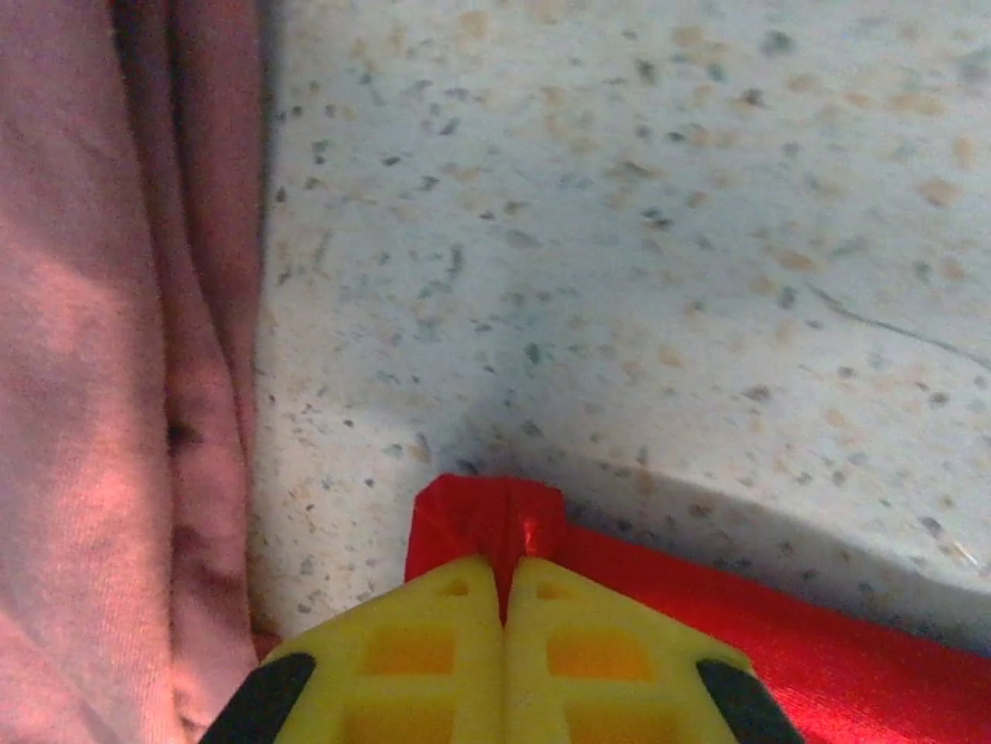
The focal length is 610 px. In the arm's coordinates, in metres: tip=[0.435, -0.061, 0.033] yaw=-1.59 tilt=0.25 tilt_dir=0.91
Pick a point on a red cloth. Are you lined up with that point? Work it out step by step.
Red cloth: pixel (855, 681)
Where the gripper would land: (526, 519)
Gap right in the image ≈ 0.055 m
Gap up in the image ≈ -0.015 m
Image right, in the arm's axes = (cos(yaw), sin(yaw)) = (cos(-1.59), sin(-1.59)) = (-0.019, -1.000)
Image up, in the arm's axes = (-sin(yaw), cos(yaw)) = (1.000, -0.019)
Move = gap right * image right + gap up * image up = 0.055 * (-0.019, -1.000) + (-0.015) * (1.000, -0.019) = (-0.016, -0.055) m
Target = tip + move = (0.435, -0.061) + (-0.016, -0.055) = (0.419, -0.116) m
Length of the move = sqrt((-0.016)^2 + (-0.055)^2) = 0.057 m
Lined up (within 0.02 m)? 0.057 >= 0.02, so no
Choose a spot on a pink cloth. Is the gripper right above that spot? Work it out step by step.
Pink cloth: pixel (132, 124)
Where the gripper would land: (526, 519)
Gap right in the image ≈ -0.049 m
Gap up in the image ≈ 0.068 m
Image right, in the arm's axes = (cos(yaw), sin(yaw)) = (cos(-1.59), sin(-1.59)) = (-0.019, -1.000)
Image up, in the arm's axes = (-sin(yaw), cos(yaw)) = (1.000, -0.019)
Move = gap right * image right + gap up * image up = -0.049 * (-0.019, -1.000) + 0.068 * (1.000, -0.019) = (0.069, 0.048) m
Target = tip + move = (0.435, -0.061) + (0.069, 0.048) = (0.504, -0.013) m
Length of the move = sqrt(0.069^2 + 0.048^2) = 0.084 m
Lined up (within 0.02 m)? 0.084 >= 0.02, so no
